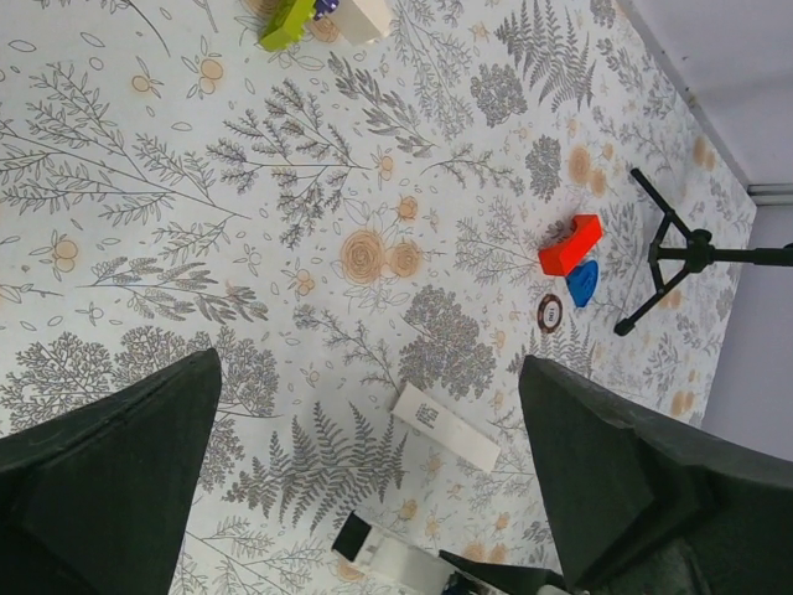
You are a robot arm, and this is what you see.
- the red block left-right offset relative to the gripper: Right: 6.8 inches
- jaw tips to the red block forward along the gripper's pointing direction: 10.9 inches
